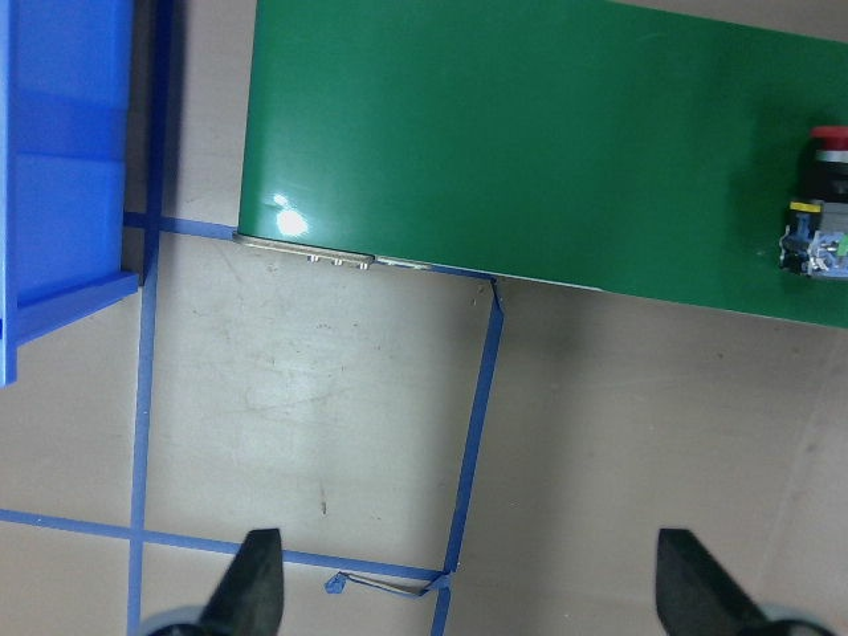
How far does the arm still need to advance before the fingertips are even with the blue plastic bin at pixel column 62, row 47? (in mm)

Roughly 171 millimeters.

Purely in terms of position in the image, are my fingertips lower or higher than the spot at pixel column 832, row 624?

Higher.

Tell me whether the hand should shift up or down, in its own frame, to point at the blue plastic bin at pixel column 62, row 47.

Up.

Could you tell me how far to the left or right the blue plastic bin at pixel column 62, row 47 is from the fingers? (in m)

Left 0.199 meters.

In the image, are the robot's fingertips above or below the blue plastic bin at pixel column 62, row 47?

Below.

